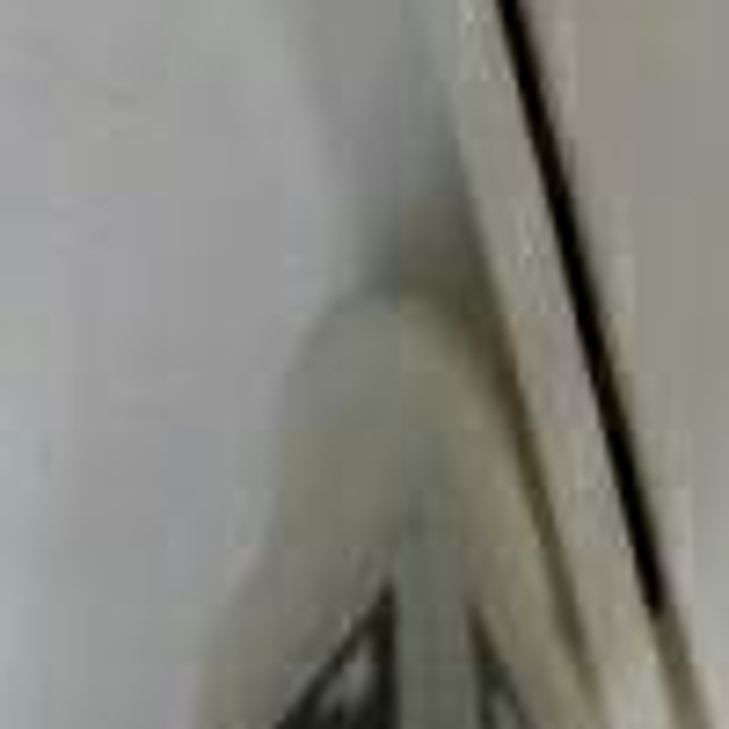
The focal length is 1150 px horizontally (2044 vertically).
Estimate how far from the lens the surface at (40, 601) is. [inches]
6.0 in
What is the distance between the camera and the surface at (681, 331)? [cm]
11.9 cm
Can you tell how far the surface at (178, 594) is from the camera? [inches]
6.0 in
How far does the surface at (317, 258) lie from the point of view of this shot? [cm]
14.4 cm
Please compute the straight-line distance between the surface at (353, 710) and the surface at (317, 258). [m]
0.060 m
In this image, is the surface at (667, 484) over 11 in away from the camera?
no
